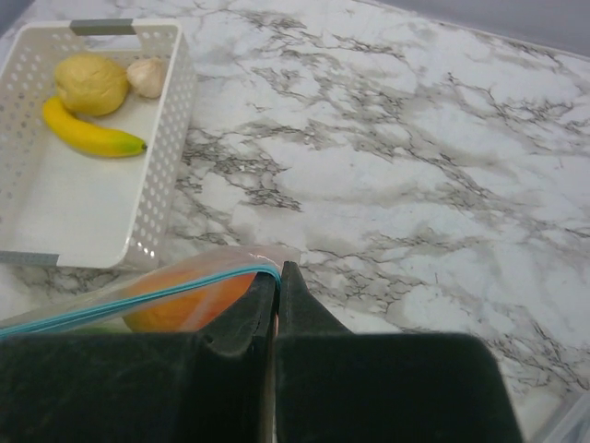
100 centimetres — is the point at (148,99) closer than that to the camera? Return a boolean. true
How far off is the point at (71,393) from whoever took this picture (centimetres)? 3.2 centimetres
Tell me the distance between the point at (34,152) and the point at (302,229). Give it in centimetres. 35.7 centimetres
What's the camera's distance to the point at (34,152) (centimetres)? 45.5 centimetres
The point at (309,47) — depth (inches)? 19.4 inches
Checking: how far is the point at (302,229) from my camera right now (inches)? 15.8 inches
